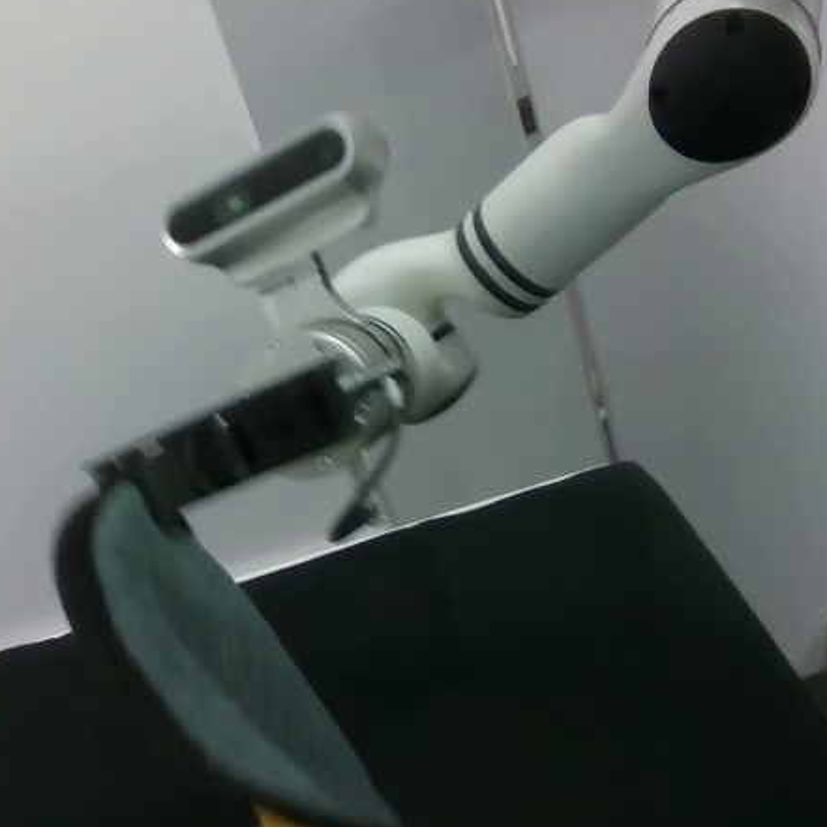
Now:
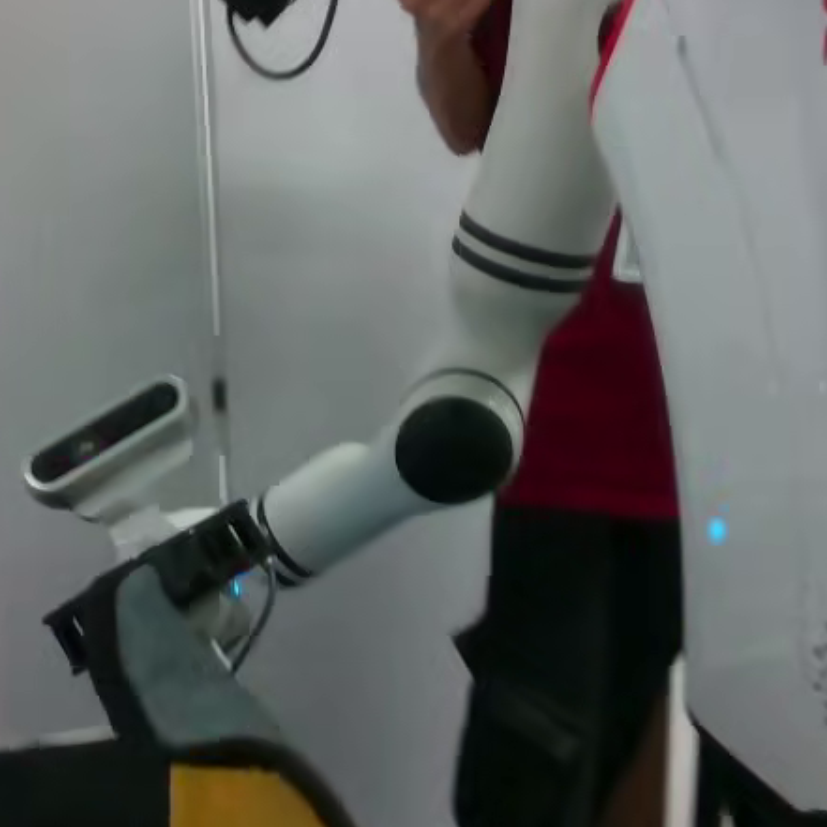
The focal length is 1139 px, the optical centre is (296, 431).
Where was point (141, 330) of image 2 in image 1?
[429, 69]
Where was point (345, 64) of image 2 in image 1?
out of view
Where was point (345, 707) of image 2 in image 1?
[733, 423]
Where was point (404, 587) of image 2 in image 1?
[780, 282]
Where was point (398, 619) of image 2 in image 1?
[779, 319]
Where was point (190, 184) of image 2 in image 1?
out of view
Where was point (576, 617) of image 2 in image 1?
out of view
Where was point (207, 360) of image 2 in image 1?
[507, 83]
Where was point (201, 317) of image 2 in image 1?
[492, 36]
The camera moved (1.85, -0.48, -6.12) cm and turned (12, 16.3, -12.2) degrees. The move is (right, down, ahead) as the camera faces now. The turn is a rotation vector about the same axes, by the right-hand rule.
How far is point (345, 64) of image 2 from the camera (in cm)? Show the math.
Same point in image 1: out of view, so can't triangulate
Depth by eye ≈ 131.6 cm
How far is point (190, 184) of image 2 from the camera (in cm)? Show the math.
Same point in image 1: out of view, so can't triangulate
Depth by eye ≈ 131.1 cm
